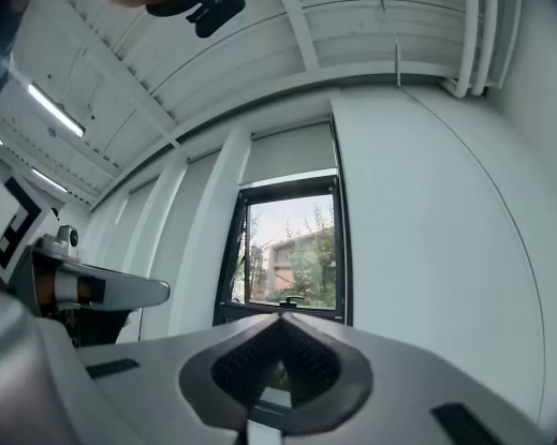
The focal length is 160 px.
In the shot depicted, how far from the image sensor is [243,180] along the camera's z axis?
1.252 m

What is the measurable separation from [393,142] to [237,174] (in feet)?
3.460

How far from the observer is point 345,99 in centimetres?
100.8

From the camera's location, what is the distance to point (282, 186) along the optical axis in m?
1.099

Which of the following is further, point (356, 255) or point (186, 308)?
point (186, 308)

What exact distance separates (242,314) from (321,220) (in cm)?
77.9

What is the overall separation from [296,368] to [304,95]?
1.632 metres

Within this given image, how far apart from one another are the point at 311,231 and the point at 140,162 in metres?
2.704

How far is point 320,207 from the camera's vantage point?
1.109 m

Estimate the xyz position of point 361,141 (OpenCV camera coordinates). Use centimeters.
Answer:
(42.9, -43.5, 74.9)

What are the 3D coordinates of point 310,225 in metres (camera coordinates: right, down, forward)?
(0.221, 0.021, 1.094)

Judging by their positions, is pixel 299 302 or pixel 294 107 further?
pixel 294 107

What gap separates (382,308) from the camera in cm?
40.1

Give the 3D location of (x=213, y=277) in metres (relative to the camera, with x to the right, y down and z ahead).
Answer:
(-0.393, 0.323, 0.896)

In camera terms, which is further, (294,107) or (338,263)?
(294,107)

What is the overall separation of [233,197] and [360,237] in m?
0.911

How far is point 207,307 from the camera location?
819 mm

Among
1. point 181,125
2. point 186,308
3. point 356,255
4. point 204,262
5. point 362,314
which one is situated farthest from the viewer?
point 181,125

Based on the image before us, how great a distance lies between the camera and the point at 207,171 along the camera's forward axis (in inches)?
62.44

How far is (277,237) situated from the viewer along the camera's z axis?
3.792 ft

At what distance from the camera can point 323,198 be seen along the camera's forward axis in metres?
1.116

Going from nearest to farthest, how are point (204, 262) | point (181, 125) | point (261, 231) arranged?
point (204, 262)
point (261, 231)
point (181, 125)

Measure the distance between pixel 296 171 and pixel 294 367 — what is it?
1.131 m
